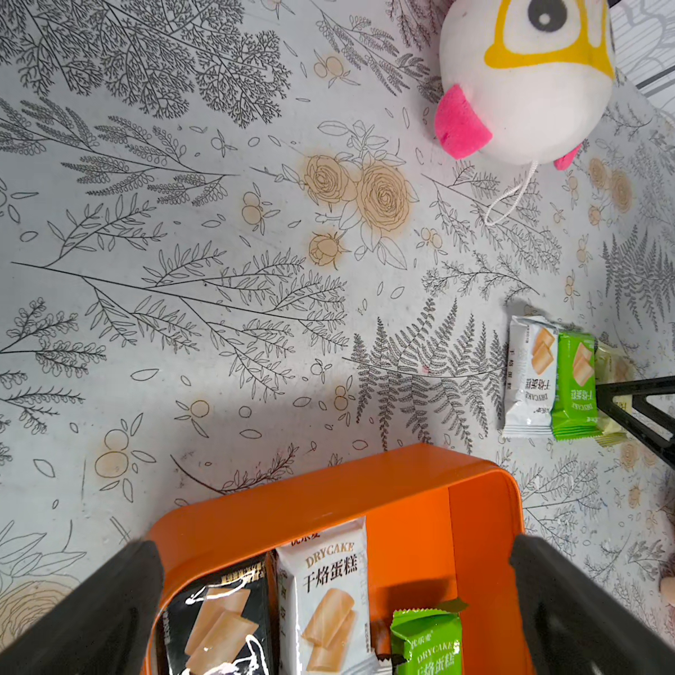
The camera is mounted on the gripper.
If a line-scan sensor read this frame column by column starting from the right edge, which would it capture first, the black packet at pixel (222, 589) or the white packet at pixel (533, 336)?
the white packet
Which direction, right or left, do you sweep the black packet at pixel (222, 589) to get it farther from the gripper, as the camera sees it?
left
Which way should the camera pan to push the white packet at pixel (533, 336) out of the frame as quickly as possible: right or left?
left
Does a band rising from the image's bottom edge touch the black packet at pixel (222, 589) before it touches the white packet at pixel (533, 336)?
yes
